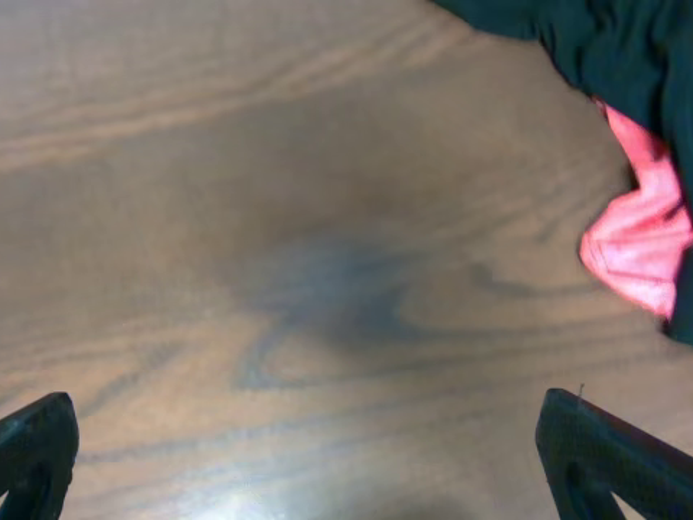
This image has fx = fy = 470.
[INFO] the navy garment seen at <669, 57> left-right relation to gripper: Right
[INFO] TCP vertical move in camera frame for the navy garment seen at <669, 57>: Up
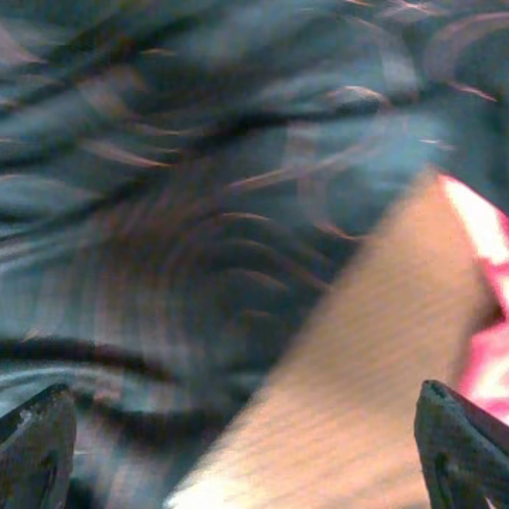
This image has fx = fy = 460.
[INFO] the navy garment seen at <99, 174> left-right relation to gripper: Left
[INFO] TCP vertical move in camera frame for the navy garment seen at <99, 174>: Up
